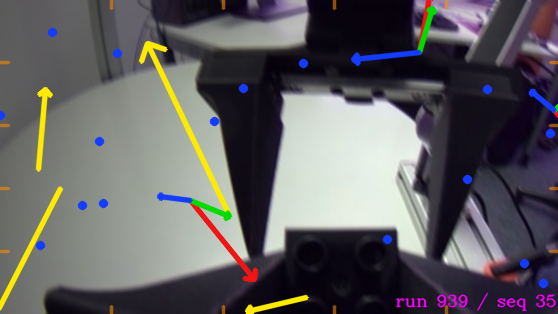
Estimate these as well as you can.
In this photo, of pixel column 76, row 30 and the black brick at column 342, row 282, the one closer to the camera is the black brick at column 342, row 282.
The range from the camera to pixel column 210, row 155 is 0.560 m.
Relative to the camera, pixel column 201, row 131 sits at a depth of 0.621 m.
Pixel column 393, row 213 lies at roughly 0.442 m from the camera.
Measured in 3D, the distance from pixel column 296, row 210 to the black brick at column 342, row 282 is 0.369 m.
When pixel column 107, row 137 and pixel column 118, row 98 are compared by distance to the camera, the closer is pixel column 107, row 137.
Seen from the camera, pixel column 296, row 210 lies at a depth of 0.454 m.
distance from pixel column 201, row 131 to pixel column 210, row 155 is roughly 0.081 m
